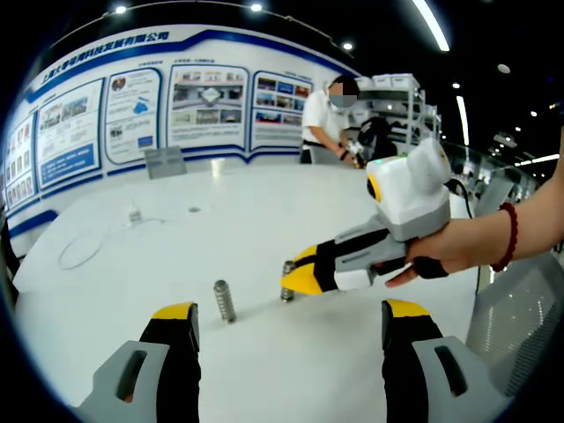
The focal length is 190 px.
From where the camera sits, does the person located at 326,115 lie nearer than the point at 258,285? no
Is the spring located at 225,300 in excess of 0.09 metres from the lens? yes
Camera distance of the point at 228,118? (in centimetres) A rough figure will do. 194 centimetres
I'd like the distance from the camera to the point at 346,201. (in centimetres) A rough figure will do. 60 centimetres
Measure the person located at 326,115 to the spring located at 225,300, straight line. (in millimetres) 1531 millimetres
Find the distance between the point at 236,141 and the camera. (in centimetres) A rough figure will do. 213 centimetres
